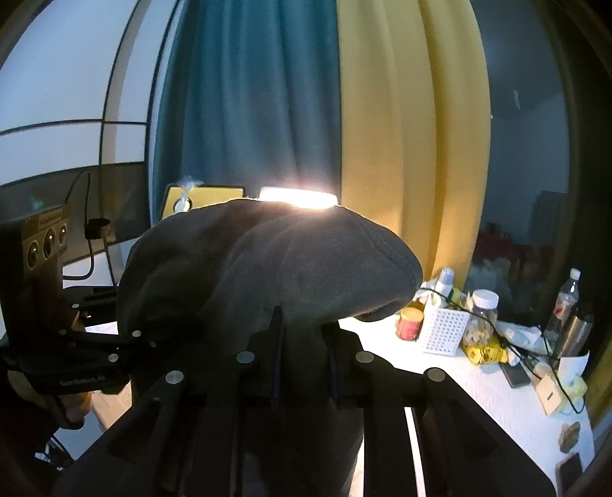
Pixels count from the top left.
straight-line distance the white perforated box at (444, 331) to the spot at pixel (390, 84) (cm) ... 52.1
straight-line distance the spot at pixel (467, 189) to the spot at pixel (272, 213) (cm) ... 40.8
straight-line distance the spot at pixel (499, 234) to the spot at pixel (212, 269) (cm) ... 76.8
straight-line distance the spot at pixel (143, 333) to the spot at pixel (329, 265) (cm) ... 12.1
